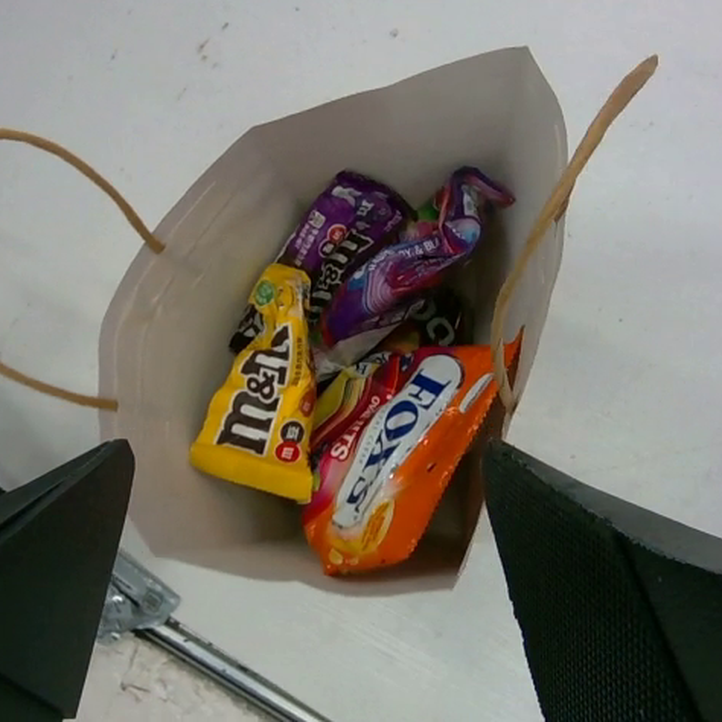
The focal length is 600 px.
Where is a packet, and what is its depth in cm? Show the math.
Pixel: (253, 440)
Edge pixels: (246, 484), (307, 276)
Span in pixels = √((307 − 246)² + (484 − 276)²) = 217 px
True span ≈ 11.2 cm
Depth = focal length × true span ÷ span in pixels = 600 × 11.2 ÷ 217 = 31.0 cm
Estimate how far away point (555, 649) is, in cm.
10.4
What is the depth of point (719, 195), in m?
0.456
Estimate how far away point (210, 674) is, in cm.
47.1
